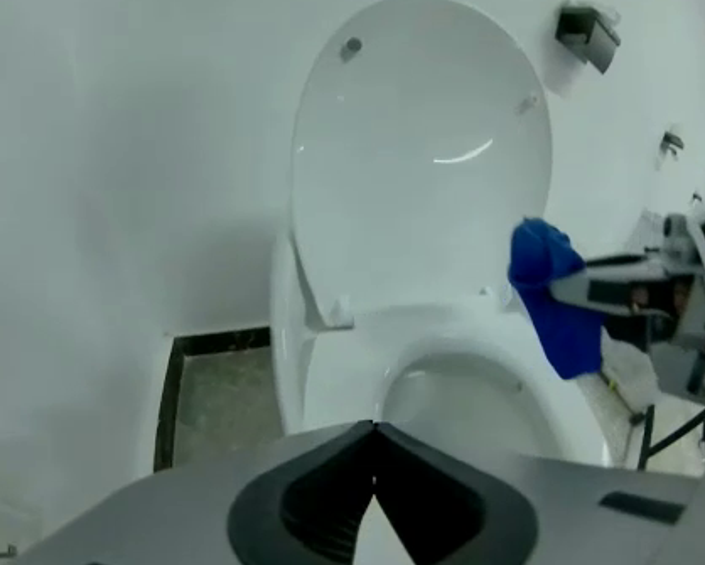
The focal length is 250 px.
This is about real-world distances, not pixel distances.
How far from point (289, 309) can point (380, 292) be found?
0.126m

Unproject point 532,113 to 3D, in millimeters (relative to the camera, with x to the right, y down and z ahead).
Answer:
(242, -239, 269)

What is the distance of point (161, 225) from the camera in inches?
19.51

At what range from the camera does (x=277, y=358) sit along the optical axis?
273 mm

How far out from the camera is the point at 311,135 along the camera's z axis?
0.238 metres

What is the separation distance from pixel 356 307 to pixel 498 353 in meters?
0.212

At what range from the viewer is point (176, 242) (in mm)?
528

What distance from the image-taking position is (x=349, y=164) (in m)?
0.266

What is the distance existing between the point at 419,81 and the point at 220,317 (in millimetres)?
699

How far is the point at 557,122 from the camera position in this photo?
1.839 feet

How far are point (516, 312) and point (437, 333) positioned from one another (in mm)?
167

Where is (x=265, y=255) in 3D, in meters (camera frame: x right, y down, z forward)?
(-0.213, -0.067, 0.611)

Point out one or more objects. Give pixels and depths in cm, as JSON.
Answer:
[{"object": "blue cloth", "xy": [554, 297], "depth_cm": 18.5}, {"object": "seat", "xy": [574, 408], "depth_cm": 24.2}]

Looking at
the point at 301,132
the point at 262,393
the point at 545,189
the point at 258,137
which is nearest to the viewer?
the point at 301,132

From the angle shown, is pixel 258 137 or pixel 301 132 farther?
pixel 258 137

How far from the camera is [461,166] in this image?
30.2cm

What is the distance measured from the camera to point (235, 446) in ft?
1.767

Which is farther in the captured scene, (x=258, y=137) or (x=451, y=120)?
(x=258, y=137)
